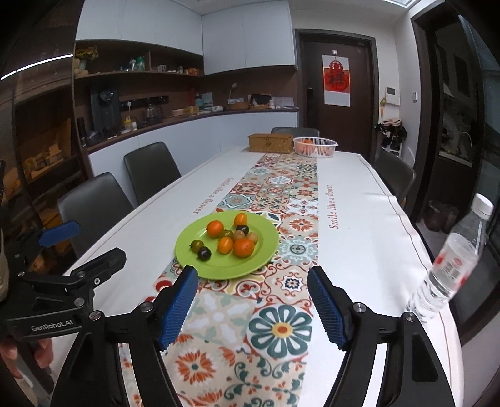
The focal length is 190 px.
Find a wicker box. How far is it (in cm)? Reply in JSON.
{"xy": [270, 142], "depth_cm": 106.2}
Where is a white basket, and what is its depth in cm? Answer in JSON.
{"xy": [316, 146], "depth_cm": 92.9}
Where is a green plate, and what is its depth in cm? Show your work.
Location: (187, 250)
Endpoints: (174, 248), (278, 241)
Apparent span = √((278 − 174)² + (248 − 241)²) = 104 px
True span ≈ 21.7 cm
Distance = focal length × true span ÷ apparent span = 190 × 21.7 ÷ 104 = 39.6 cm
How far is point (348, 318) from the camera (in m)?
0.070
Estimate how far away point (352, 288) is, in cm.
29.0
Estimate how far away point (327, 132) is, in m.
2.152
